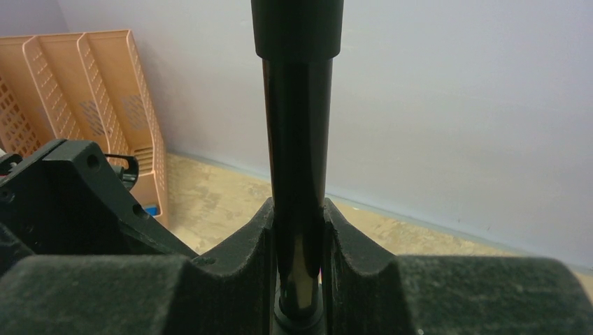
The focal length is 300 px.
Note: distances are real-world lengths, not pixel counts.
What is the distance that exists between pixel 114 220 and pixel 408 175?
0.492 meters

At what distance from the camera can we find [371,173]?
574 millimetres

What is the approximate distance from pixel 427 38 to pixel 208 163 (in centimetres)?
53.4

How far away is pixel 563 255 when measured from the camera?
1.652ft

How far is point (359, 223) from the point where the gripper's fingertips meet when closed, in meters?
0.428

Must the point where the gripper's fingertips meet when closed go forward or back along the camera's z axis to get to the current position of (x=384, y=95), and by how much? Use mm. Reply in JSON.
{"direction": "forward", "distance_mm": 343}

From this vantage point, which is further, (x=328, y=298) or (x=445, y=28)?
(x=445, y=28)

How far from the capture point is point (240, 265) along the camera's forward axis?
6.9 centimetres

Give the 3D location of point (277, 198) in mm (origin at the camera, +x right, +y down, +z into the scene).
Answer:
(-8, 9, 104)

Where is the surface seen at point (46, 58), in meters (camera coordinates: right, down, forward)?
(-0.490, -0.220, 0.575)

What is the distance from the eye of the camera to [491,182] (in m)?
0.492

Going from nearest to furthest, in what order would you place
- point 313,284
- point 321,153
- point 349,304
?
point 349,304
point 321,153
point 313,284

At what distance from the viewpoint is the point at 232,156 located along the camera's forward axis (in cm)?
70.6

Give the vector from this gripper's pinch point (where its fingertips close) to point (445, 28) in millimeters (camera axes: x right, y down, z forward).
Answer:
(199, -214, 264)

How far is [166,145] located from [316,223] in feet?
2.531

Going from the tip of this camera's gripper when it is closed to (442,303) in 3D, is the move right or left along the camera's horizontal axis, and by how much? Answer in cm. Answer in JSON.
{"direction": "right", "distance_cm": 1.6}

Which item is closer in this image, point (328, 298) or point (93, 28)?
point (328, 298)

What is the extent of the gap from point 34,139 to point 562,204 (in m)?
0.980

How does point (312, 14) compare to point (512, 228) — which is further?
point (512, 228)

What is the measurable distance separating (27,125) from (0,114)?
0.233 feet

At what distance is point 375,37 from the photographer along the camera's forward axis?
1.498 ft

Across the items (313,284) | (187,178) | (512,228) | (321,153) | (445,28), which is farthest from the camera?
(187,178)

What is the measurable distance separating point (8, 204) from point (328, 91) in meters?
0.122

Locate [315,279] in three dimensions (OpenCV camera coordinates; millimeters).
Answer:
(6, 45, 128)

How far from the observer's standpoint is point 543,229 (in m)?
0.497

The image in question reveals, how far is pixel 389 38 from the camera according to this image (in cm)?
44.9

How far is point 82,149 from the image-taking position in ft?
0.433
